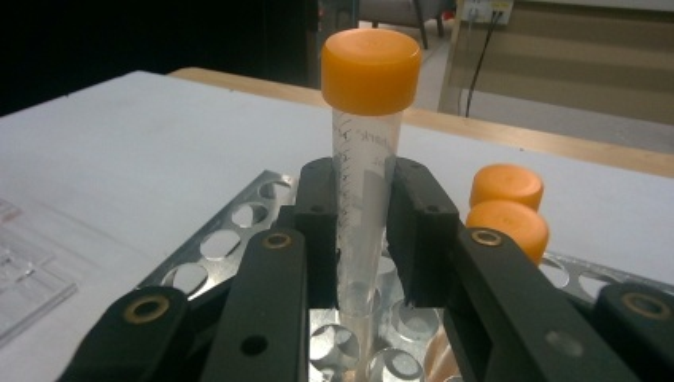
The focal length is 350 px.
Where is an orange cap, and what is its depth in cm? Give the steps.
Pixel: (371, 58)
Endpoints: (321, 72), (417, 72)
Size in the image = 417 − 321 = 96 px
Physical size ≈ 1.8 cm
Depth = focal length × physical size ÷ size in the image = 350 × 1.8 ÷ 96 = 6.6 cm
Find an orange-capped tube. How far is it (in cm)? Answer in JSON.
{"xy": [504, 182], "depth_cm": 10.7}
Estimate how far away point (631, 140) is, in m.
1.771
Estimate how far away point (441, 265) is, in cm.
7.7
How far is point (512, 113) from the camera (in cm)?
199.6
